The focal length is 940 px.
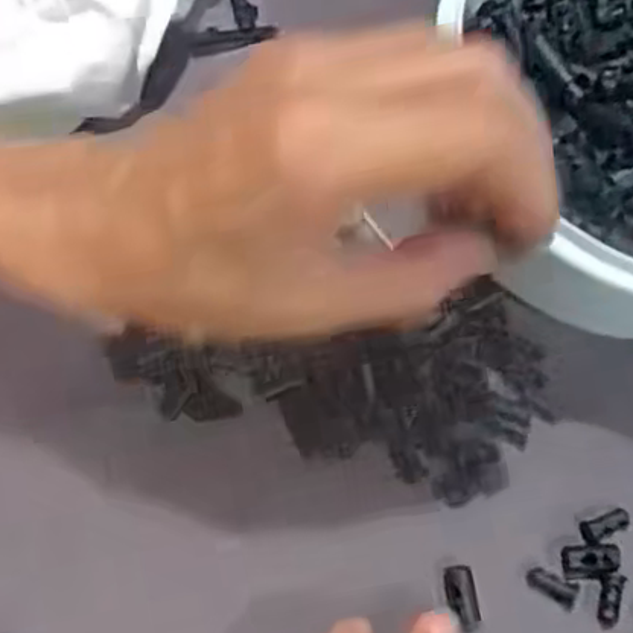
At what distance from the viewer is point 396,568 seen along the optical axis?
0.317 meters

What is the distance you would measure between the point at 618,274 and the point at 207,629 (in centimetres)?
17.3

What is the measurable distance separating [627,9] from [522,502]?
0.173 metres

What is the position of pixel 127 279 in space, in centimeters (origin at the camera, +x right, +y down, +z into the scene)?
(-4.8, -0.9, 23.2)

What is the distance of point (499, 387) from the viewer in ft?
1.117

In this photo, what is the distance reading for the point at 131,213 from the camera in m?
0.229

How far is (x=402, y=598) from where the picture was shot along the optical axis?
1.024ft

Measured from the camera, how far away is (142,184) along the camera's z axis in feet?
0.748

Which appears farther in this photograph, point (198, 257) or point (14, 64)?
point (14, 64)

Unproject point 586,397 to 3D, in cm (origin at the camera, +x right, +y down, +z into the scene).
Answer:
(9.7, 3.0, 34.3)

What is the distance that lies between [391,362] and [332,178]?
141 millimetres

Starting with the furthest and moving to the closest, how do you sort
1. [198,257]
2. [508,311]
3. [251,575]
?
1. [508,311]
2. [251,575]
3. [198,257]

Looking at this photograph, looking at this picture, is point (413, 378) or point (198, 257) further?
point (413, 378)

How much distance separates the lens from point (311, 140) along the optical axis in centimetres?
20.6

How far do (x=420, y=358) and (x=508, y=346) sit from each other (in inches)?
1.31

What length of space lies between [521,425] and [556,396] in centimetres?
1.8

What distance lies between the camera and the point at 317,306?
236mm

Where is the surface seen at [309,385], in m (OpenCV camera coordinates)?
(-0.003, 0.025, 0.337)

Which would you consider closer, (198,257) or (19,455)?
(198,257)

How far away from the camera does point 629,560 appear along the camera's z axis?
322mm

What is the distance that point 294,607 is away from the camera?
31.1 centimetres

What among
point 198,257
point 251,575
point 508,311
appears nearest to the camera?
point 198,257

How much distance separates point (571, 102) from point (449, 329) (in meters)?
0.089
